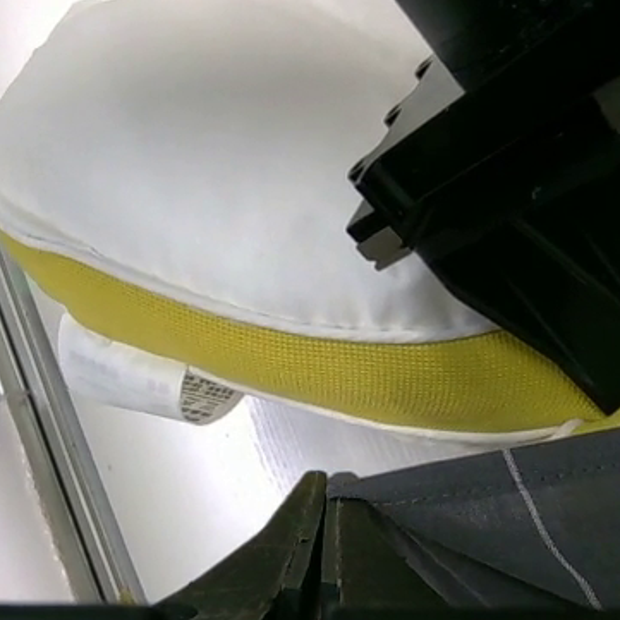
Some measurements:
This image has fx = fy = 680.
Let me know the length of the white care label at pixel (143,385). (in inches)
The longest side of the white care label at pixel (143,385) is approximately 2.3 inches.

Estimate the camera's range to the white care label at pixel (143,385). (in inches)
From the lens, the white care label at pixel (143,385) is about 8.4 inches away.

